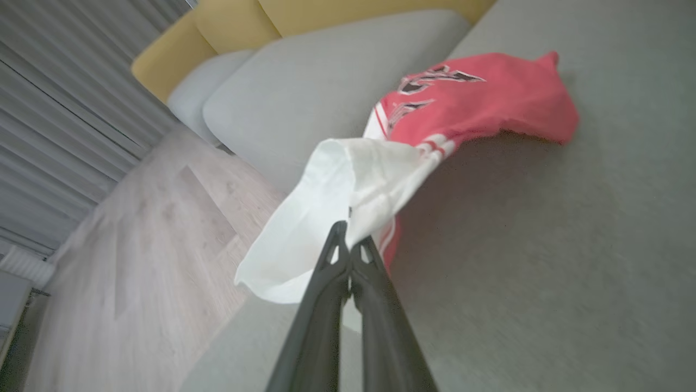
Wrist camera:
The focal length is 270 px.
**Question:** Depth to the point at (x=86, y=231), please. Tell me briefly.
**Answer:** Relative to the camera, the point at (x=86, y=231) sits at a depth of 2.39 m.

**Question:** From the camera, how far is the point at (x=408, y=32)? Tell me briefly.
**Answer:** The depth of the point at (x=408, y=32) is 0.61 m.

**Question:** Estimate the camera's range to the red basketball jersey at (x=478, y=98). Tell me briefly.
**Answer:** The estimated depth of the red basketball jersey at (x=478, y=98) from the camera is 0.21 m.

